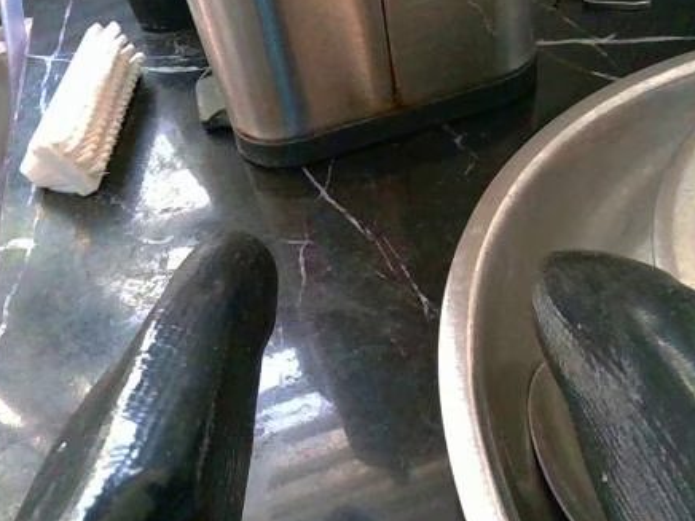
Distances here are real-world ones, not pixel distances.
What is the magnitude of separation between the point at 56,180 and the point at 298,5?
10.5cm

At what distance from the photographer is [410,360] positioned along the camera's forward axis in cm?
15.2

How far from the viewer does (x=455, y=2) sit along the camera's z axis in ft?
0.634

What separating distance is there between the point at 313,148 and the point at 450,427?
0.417 feet

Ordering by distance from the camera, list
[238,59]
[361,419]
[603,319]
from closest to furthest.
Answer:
[603,319]
[361,419]
[238,59]

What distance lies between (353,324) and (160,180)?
0.315 feet

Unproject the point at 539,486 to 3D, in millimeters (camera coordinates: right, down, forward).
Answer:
(37, 43, 125)

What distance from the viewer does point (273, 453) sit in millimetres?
139

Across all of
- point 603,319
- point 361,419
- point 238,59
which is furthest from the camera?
point 238,59

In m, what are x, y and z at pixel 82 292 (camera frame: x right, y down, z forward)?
(-0.077, 0.009, 0.183)

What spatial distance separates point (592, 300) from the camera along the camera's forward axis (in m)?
0.081

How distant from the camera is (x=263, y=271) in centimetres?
8.8

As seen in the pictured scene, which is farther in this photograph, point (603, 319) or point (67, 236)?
point (67, 236)

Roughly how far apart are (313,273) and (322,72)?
0.211 feet

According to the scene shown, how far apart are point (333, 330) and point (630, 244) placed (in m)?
0.072

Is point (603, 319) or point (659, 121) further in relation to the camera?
point (659, 121)

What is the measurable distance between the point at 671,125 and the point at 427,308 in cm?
7.2

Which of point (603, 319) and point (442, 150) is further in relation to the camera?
point (442, 150)

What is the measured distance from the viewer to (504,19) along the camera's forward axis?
0.659 feet

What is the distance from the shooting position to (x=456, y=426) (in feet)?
0.335

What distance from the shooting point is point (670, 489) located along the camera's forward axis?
66 mm

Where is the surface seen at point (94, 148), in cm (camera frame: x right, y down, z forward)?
(-8.7, -3.9, 21.5)

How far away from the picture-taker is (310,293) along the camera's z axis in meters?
0.172
